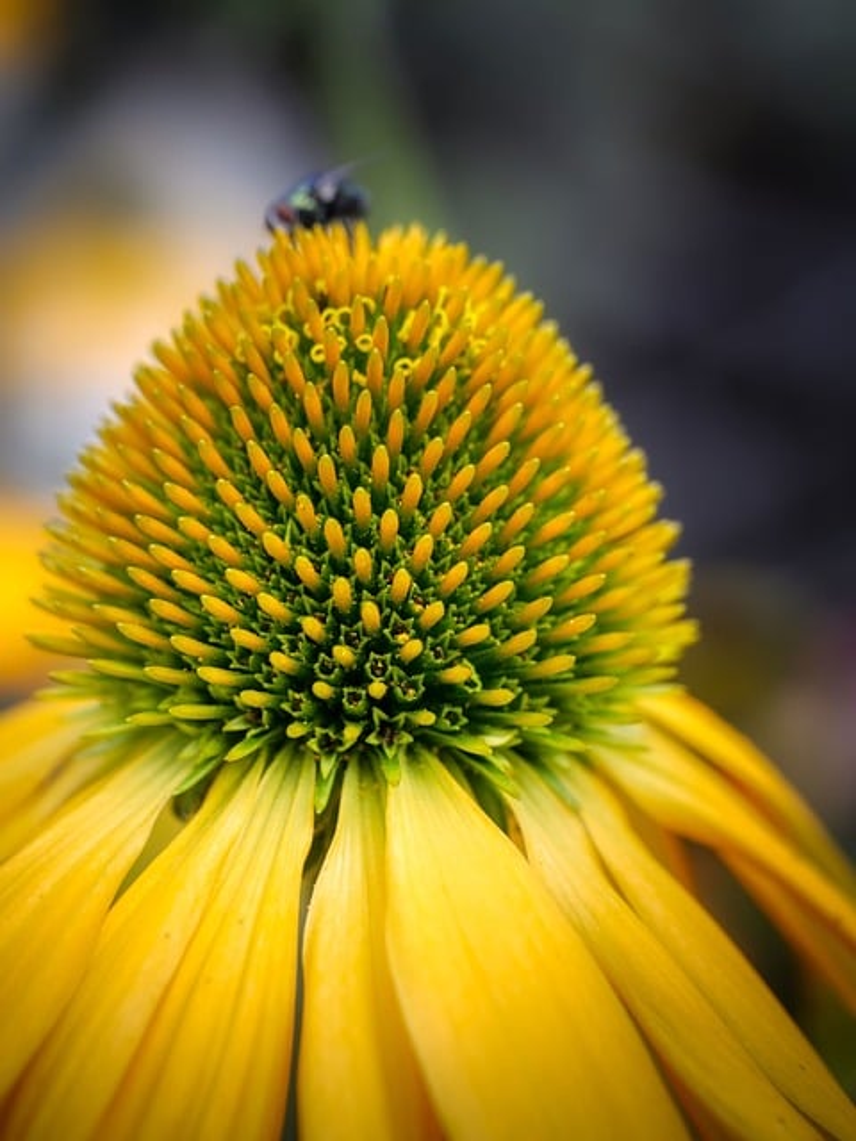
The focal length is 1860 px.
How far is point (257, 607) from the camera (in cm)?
10.8
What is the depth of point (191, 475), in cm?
11.4
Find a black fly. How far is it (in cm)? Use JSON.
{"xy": [318, 202], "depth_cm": 12.7}
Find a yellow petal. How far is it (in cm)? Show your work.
Location: (505, 983)
Edges: (395, 787), (591, 1140)
Size in pixels = sqrt((591 - 395)^2 + (1140 - 787)^2) = 404 px
True size ≈ 2.0 cm
Distance = focal length * true size / size in pixels = 1860 * 2.0 / 404 = 9.2 cm
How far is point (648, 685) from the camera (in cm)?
12.0
